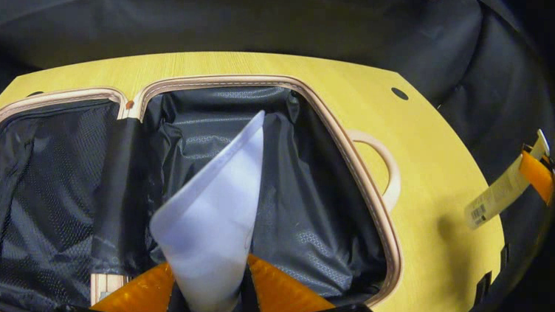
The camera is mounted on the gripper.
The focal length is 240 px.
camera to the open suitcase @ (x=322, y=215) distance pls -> 237mm
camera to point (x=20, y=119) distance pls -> 168mm
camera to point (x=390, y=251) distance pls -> 170mm
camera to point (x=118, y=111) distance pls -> 214mm
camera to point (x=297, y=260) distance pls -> 205mm
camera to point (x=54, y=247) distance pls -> 115mm
